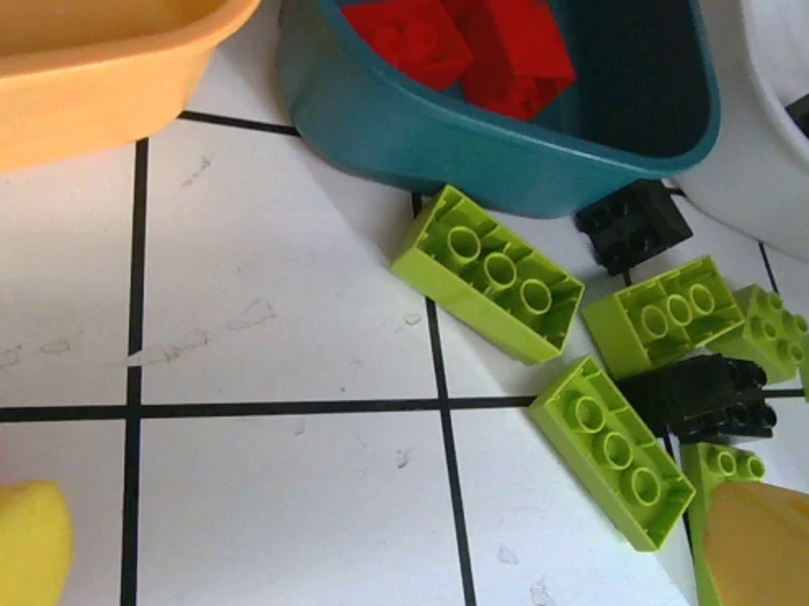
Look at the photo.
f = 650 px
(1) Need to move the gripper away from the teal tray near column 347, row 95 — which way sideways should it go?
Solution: right
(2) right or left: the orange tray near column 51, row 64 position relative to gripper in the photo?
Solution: left
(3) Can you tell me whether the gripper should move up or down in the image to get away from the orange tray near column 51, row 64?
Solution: down
